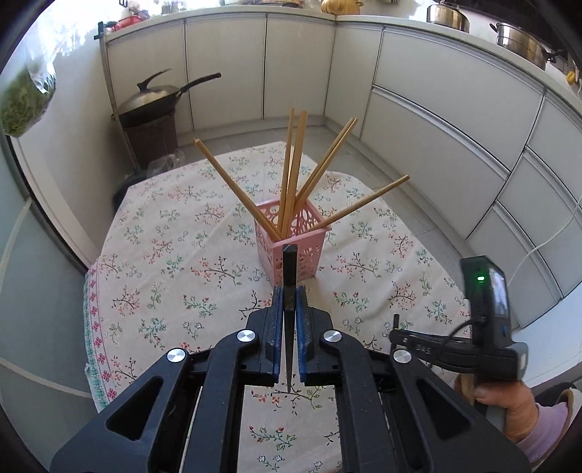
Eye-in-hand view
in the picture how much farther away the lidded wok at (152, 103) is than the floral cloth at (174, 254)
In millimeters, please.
272 millimetres, approximately.
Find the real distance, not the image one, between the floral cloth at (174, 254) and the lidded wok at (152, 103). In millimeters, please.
I get 675 millimetres.
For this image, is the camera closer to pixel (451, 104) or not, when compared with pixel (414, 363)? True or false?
false
